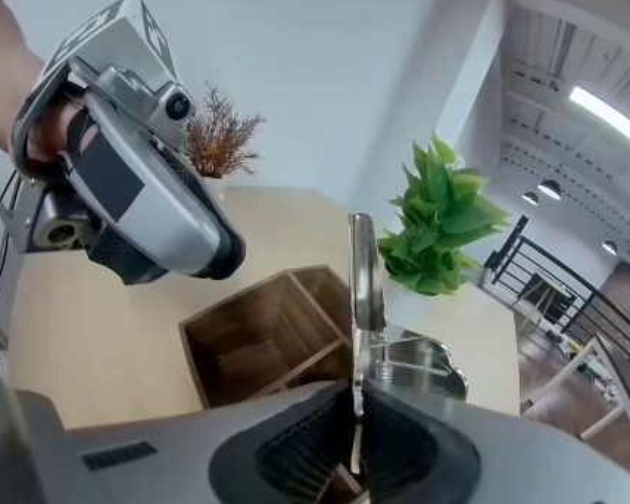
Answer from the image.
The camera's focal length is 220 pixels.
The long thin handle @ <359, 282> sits 114 mm from the camera.
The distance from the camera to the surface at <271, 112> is 755 mm.
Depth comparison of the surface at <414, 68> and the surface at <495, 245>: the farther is the surface at <495, 245>.
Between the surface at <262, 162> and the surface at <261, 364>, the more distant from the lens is the surface at <262, 162>.
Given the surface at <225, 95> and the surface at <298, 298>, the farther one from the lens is the surface at <225, 95>.
